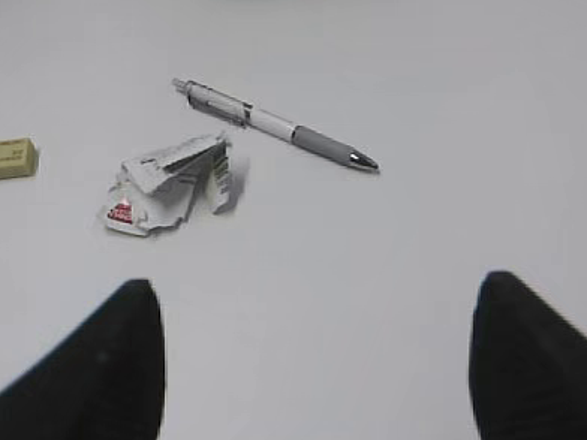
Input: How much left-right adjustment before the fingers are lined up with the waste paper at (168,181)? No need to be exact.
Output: left: 3 inches
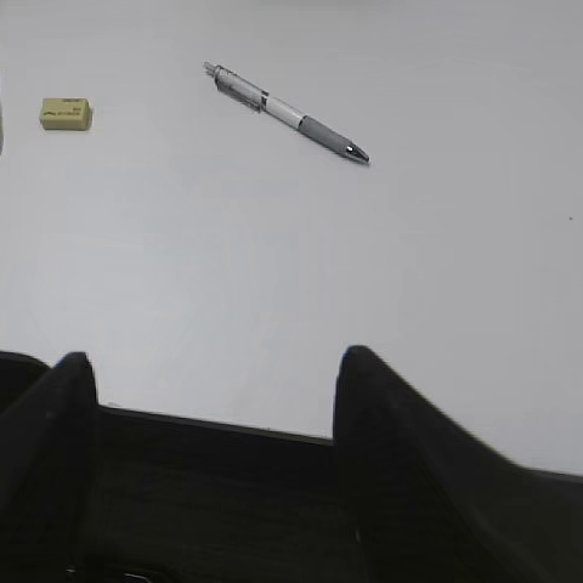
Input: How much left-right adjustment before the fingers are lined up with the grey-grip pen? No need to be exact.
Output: right: 2 inches
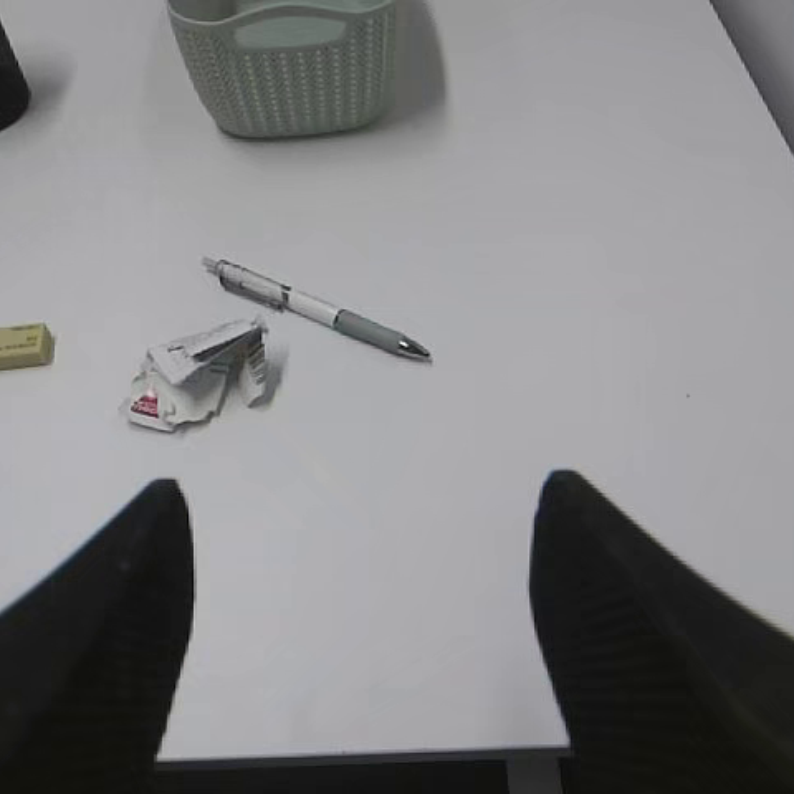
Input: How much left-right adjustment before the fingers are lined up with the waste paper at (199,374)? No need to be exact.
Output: left: 3 inches
